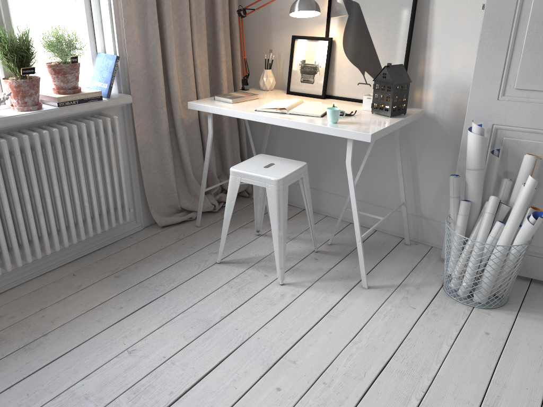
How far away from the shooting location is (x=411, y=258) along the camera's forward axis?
2577mm

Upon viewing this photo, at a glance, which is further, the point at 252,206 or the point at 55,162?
the point at 252,206

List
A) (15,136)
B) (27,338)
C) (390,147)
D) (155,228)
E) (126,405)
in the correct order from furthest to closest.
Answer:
(155,228) > (390,147) > (15,136) > (27,338) > (126,405)

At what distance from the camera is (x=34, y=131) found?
216 cm

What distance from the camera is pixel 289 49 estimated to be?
2.87m

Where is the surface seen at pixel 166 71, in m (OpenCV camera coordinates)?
(-0.58, -0.73, 2.62)

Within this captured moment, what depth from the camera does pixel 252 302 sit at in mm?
2189

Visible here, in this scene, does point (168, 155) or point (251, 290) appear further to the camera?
point (168, 155)

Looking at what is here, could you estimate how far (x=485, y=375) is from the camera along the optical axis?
1.78 metres

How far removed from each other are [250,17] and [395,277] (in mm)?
1822

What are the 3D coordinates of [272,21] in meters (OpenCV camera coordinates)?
(0.01, -1.10, 2.88)

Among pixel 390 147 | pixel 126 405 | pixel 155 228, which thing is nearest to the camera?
pixel 126 405

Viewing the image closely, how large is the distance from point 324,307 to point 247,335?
40 cm

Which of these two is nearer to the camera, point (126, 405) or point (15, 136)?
point (126, 405)

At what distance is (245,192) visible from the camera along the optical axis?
11.0 feet

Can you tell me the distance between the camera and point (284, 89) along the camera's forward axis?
9.79ft

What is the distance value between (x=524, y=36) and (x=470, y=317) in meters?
1.25

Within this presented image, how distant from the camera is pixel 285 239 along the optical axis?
228 centimetres

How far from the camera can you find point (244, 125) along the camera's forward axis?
3.15m

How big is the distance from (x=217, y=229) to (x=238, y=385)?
4.23ft

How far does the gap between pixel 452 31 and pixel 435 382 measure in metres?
1.63

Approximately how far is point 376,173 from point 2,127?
1.95 metres

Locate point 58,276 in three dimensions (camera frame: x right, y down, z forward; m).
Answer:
(-1.08, 0.38, 2.37)
